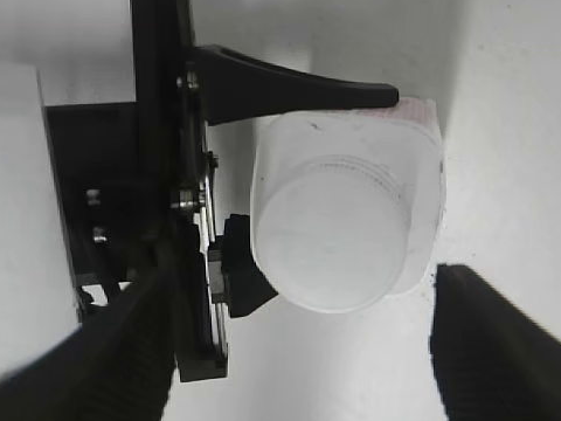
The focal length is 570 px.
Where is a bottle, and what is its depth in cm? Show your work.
Position in the image: (423, 180)
Edges: (341, 111), (353, 309)
Size in the image = sqrt((353 - 341)^2 + (309 - 111)^2) = 198 px
Real size: about 5.7 cm
Depth = focal length * real size / size in the image = 570 * 5.7 / 198 = 16.4 cm
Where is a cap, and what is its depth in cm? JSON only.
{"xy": [331, 228], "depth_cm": 14.2}
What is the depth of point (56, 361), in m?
0.083
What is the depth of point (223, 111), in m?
0.186
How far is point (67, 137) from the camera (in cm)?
17.9
